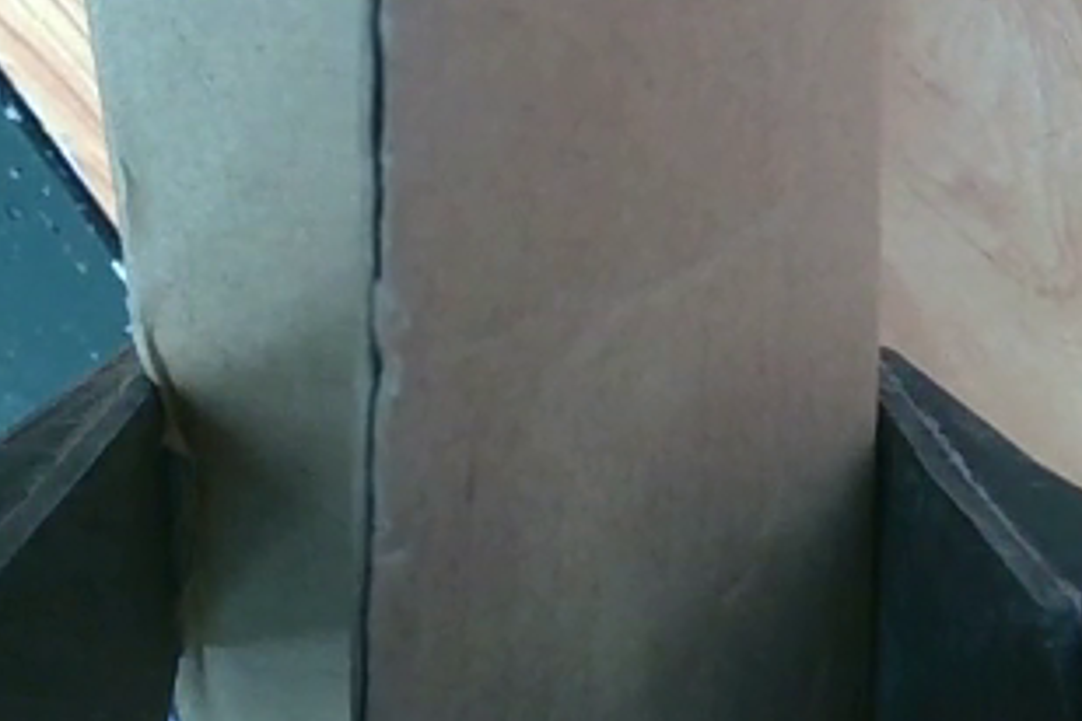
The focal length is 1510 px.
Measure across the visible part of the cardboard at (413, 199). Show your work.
True size ≈ 5.5 cm
Edge pixels: (120, 199), (873, 199)
Size in pixels = 873 − 120 = 753 px
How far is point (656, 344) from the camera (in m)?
0.088
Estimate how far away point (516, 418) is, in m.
0.082
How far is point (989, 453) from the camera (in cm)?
10.9
